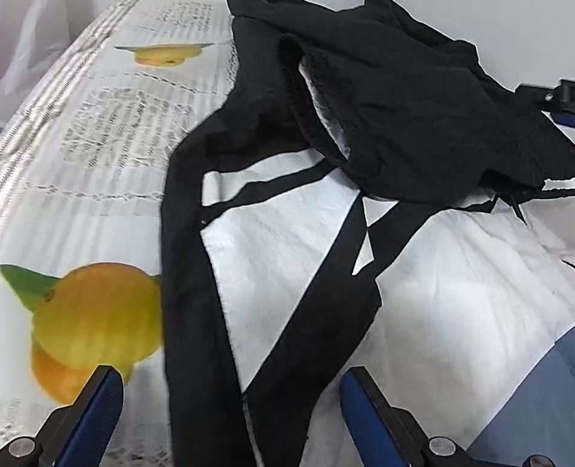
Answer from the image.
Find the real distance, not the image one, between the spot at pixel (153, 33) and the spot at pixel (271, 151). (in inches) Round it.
8 in
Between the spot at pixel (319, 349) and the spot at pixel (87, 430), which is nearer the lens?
the spot at pixel (87, 430)
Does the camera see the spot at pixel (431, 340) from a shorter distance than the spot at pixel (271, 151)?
yep
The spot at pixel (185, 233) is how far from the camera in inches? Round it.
6 in
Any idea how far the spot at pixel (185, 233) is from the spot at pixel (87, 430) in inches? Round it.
3 in
